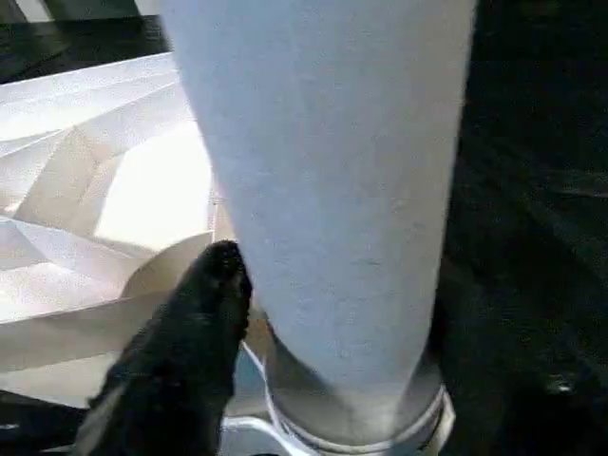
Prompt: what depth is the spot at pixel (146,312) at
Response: I'd estimate 0.186 metres.

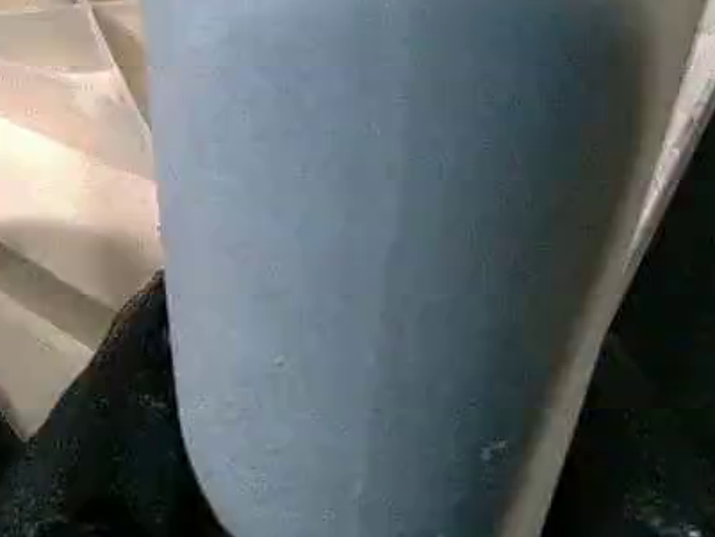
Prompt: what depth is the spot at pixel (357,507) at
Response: I'd estimate 0.064 metres.

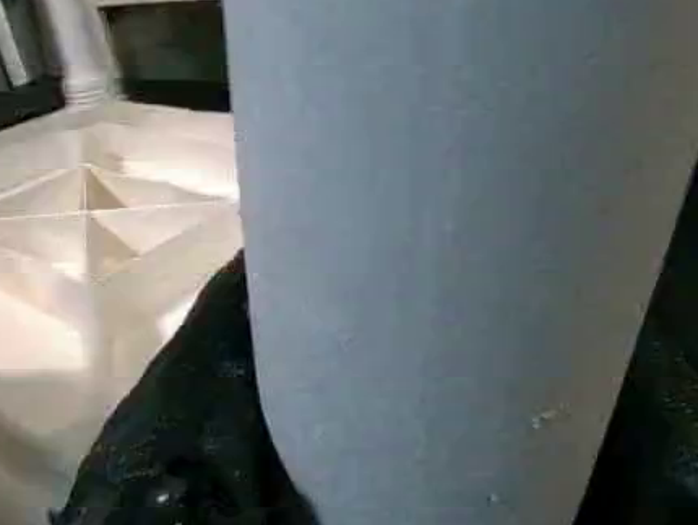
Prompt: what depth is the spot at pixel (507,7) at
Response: I'd estimate 0.043 metres.

